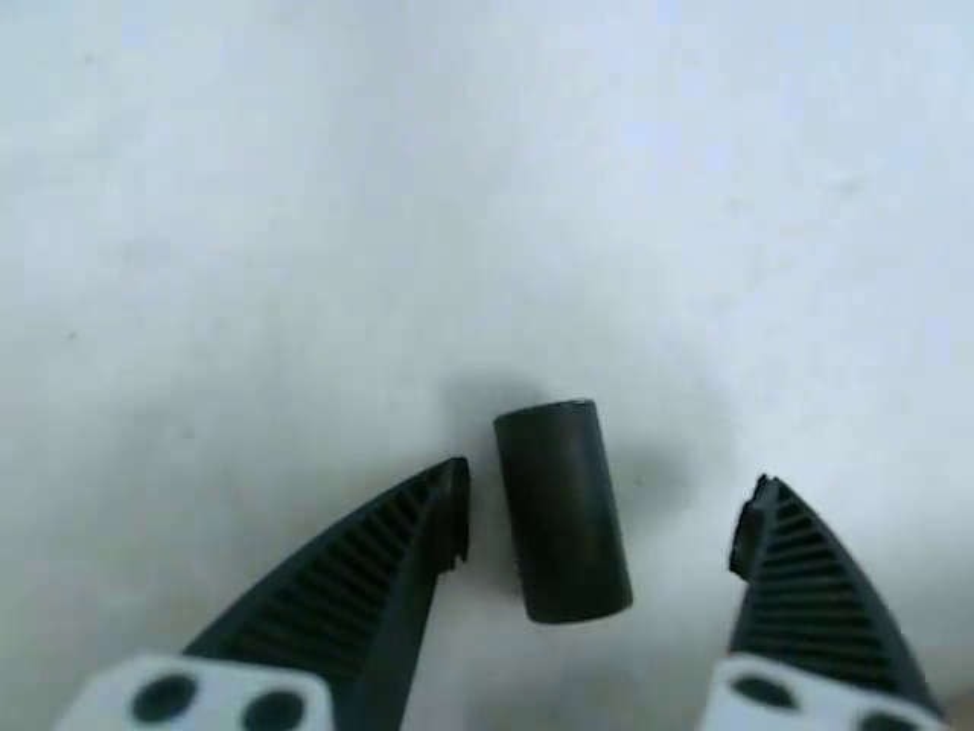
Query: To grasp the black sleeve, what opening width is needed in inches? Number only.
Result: 0.9
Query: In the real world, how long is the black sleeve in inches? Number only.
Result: 1.7
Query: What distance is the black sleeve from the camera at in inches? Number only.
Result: 5.3
